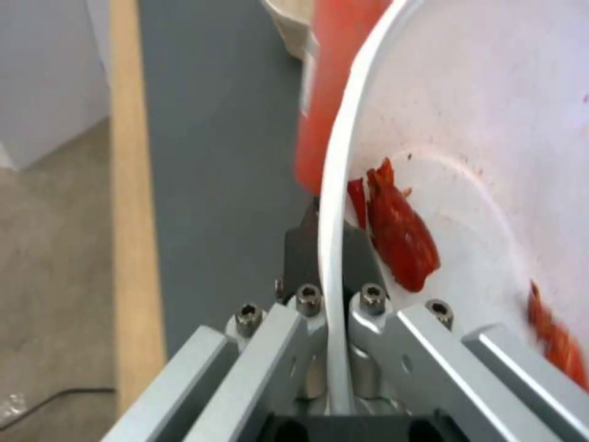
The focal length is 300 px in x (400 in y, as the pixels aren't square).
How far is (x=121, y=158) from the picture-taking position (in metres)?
0.310

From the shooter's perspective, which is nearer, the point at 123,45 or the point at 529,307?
the point at 529,307

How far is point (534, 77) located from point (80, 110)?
1.438 m

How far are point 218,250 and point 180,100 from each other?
0.170 metres

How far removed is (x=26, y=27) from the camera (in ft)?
3.050

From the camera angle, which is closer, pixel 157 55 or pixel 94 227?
pixel 157 55

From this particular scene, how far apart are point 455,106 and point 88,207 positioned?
4.007ft

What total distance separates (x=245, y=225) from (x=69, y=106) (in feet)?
3.985

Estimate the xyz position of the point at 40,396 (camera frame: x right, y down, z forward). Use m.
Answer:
(-0.683, 0.354, 0.790)

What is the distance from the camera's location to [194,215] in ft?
0.966

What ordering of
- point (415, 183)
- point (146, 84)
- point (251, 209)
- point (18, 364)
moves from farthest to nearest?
point (18, 364), point (146, 84), point (251, 209), point (415, 183)

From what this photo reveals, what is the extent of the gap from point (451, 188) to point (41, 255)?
1209 mm

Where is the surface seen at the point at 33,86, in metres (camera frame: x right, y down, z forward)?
(-0.897, -0.342, 1.011)

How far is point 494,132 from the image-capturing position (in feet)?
0.616

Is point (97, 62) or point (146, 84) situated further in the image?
point (97, 62)

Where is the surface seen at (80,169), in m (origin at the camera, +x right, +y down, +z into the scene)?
(-0.825, -0.147, 1.131)

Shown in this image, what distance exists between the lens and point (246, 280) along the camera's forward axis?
0.274 meters

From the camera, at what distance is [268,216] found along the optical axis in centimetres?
31.0

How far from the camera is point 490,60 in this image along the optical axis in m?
0.171

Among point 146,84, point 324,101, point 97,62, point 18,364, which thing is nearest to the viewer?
point 324,101

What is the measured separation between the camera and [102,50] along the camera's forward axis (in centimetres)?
113.1

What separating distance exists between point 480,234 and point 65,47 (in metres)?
1.341

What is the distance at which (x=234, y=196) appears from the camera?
31.4 cm
